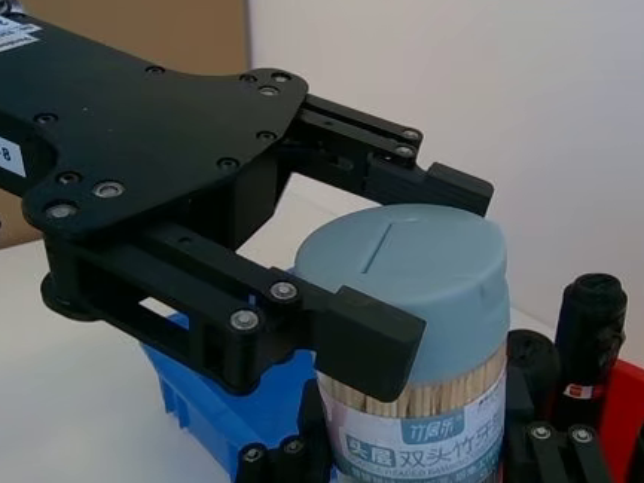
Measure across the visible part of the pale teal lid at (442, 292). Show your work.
Physical size ≈ 4.5 cm
Opposite edges: (356, 212), (498, 344)
Size in pixels = sqrt((498 - 356)^2 + (344 - 212)^2) = 194 px
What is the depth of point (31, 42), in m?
0.157
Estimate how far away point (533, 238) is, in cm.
58.9
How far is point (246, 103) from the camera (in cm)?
15.6
